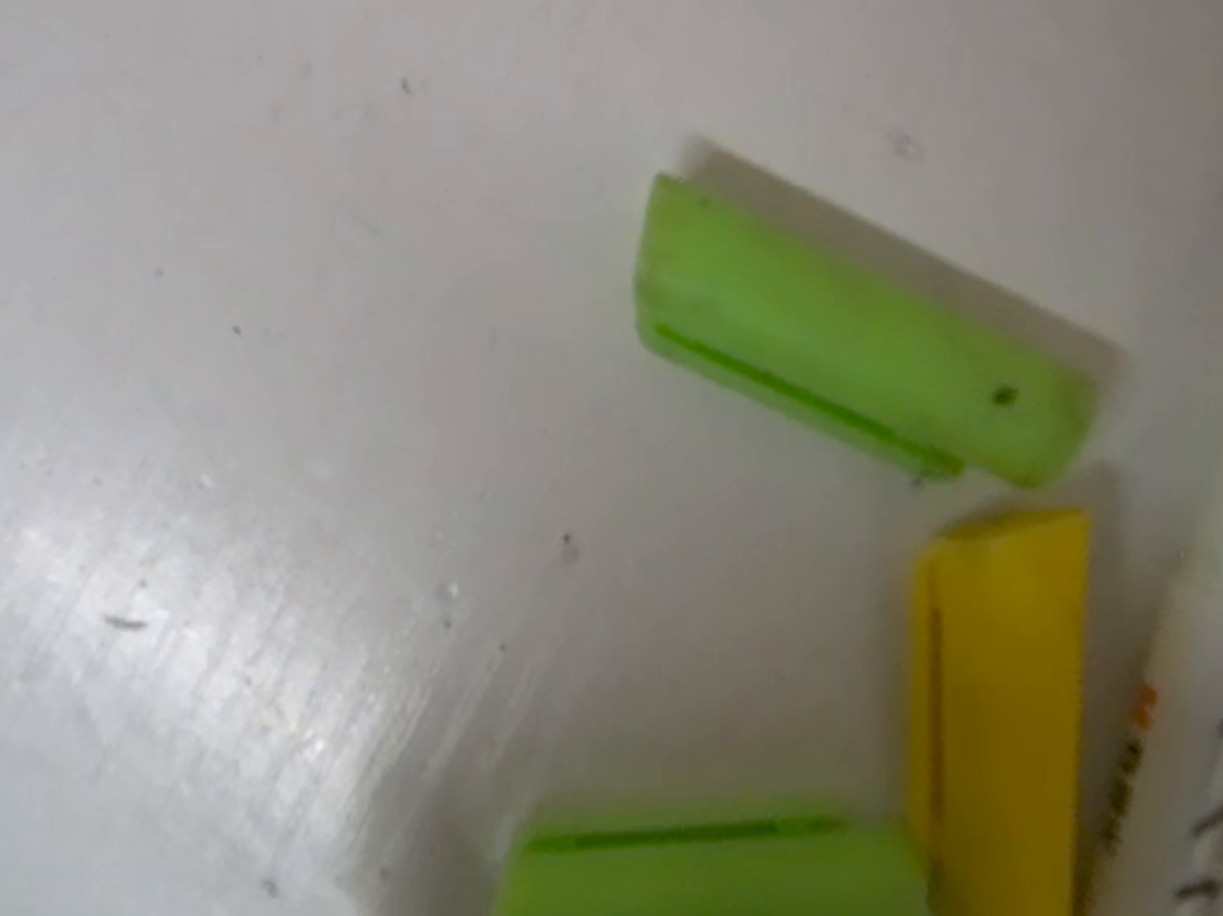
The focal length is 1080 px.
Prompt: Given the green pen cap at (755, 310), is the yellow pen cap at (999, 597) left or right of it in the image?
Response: right

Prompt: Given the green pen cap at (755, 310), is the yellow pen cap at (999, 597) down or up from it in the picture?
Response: down

